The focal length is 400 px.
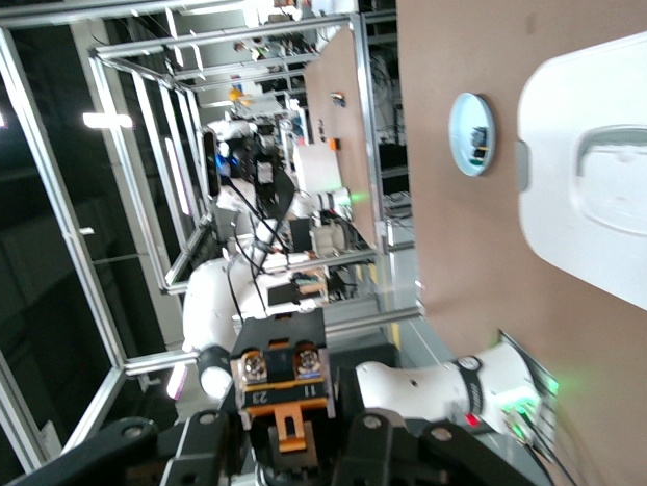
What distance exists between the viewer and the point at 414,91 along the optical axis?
4.112ft

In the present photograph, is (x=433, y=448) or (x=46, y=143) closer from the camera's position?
(x=433, y=448)

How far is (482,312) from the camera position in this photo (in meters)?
1.053

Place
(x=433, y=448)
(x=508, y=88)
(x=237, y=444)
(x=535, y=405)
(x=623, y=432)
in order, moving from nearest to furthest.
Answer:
(x=433, y=448) < (x=237, y=444) < (x=623, y=432) < (x=508, y=88) < (x=535, y=405)

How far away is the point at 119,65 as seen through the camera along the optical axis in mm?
2140

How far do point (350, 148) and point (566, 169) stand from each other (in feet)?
6.975

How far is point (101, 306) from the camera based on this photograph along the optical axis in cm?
141.9

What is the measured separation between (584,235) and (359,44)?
172.9 cm

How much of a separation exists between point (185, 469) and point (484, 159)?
2.969 feet

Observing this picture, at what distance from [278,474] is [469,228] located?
1001mm

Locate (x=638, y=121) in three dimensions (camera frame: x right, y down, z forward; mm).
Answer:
(273, -105, 343)

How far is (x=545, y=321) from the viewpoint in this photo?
2.544 ft

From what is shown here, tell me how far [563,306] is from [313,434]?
737mm

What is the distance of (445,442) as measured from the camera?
0.104 m

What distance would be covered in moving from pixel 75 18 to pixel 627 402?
1591 mm

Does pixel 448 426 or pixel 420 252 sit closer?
pixel 448 426

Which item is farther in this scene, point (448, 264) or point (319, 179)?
point (319, 179)

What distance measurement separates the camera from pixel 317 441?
122 millimetres

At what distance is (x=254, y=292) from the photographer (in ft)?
2.863

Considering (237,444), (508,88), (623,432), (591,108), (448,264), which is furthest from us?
(448,264)

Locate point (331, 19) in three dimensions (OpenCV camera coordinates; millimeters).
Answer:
(37, -1048, 1872)

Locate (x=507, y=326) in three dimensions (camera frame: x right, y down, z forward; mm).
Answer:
(430, 195, 933)

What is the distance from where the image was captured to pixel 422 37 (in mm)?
1122
